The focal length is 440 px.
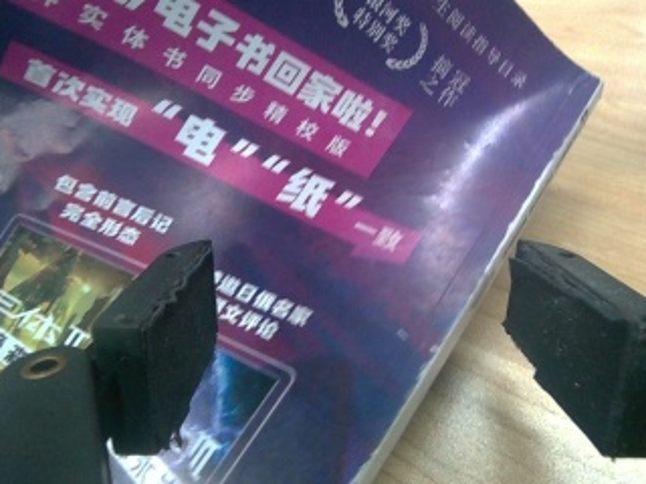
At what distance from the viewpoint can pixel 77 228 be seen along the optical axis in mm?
118

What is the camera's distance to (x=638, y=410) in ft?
0.201

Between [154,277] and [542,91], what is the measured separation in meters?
0.112

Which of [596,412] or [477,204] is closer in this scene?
[596,412]

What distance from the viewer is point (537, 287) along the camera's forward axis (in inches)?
3.02

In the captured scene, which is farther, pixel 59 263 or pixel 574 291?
pixel 59 263

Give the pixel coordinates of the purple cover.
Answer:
[231,160]

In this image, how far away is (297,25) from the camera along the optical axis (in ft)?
0.370

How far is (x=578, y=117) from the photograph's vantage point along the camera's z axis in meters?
0.126

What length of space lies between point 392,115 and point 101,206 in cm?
8.5

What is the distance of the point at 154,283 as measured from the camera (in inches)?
2.75

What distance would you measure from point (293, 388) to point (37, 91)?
99 mm

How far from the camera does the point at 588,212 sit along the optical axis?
0.148 metres

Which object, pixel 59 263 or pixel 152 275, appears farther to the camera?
pixel 59 263

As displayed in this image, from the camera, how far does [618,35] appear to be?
0.657 ft

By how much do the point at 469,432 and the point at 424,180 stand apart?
0.222 feet

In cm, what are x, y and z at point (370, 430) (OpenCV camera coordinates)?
(1.0, 4.1, 9.4)

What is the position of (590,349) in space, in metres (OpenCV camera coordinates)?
(0.041, 0.016, 0.066)
